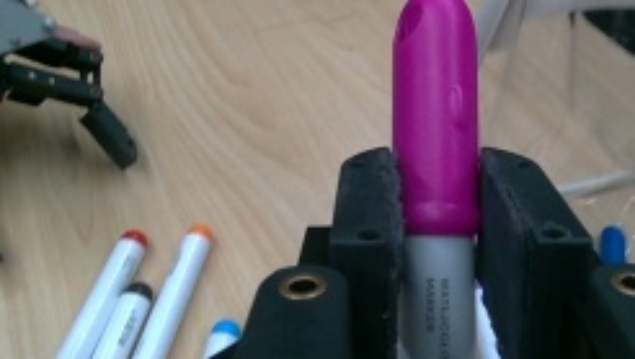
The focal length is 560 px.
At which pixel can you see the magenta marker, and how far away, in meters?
(437, 122), 0.106 meters

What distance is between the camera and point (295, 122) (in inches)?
16.02

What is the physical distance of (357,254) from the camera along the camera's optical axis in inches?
2.95

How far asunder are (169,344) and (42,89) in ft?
0.54

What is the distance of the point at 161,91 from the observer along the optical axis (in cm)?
42.4

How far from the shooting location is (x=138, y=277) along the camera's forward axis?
31.9cm

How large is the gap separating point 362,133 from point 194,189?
0.401 ft

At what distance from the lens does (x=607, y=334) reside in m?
0.06

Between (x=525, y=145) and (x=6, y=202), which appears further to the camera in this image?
(x=525, y=145)

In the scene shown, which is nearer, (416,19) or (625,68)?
(416,19)

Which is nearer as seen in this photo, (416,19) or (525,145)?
(416,19)

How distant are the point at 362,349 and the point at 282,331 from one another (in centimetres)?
1.9

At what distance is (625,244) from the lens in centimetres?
32.7

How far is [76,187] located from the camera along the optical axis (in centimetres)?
36.0

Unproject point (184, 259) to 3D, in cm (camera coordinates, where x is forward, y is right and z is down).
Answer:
(31.0, -6.9, 4.2)

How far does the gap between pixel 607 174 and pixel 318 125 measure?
0.696 feet

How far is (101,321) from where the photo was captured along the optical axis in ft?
0.94

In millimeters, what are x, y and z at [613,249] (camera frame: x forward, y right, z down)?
(318, 177, 42)
